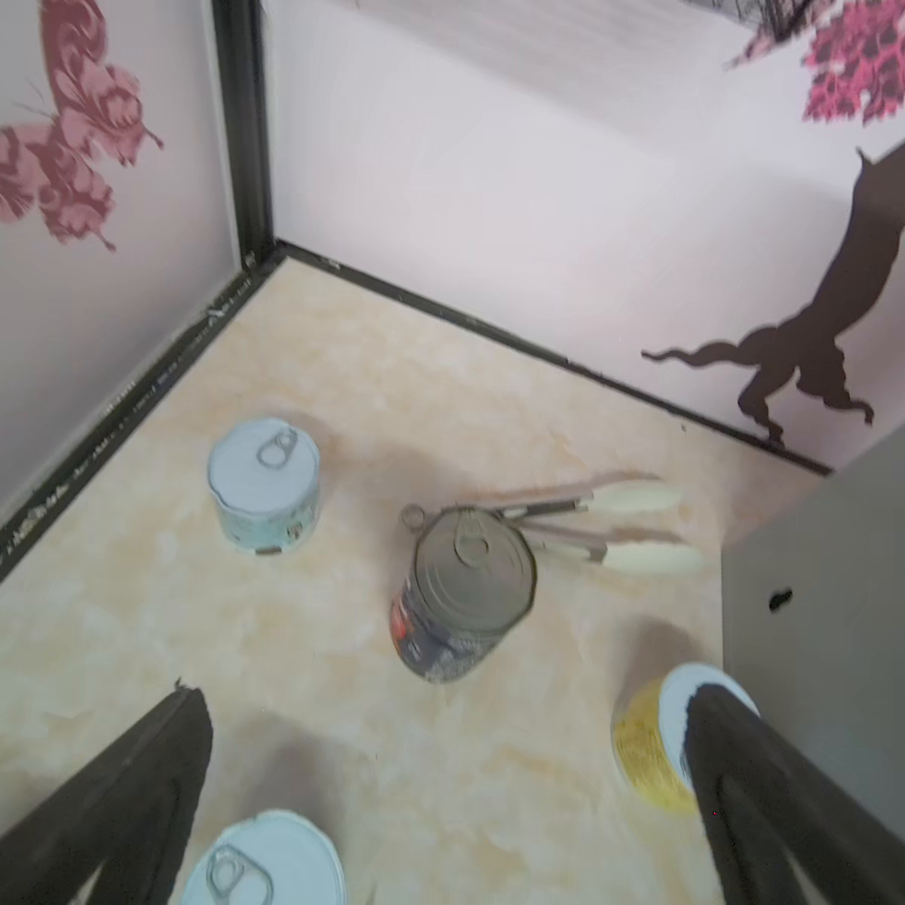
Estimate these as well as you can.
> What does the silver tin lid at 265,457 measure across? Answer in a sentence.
The silver tin lid at 265,457 is approximately 7.2 cm in width.
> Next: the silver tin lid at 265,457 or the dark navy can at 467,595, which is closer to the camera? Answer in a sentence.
Of the silver tin lid at 265,457 and the dark navy can at 467,595, nearest the camera position is the dark navy can.
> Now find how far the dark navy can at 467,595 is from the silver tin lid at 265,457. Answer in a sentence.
The actual distance between the silver tin lid at 265,457 and the dark navy can at 467,595 is close to 16.8 cm.
